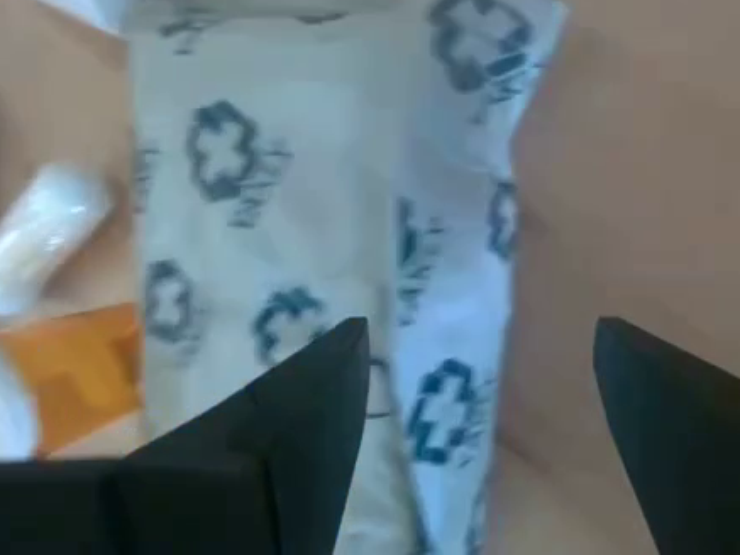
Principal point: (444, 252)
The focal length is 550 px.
Prompt: In centimetres, what are the coordinates of the white roll in a camera-aligned frame (x forward, y left, z up) whose origin is the gripper's fingertip point?
Response: 9.6, 16.2, 2.4

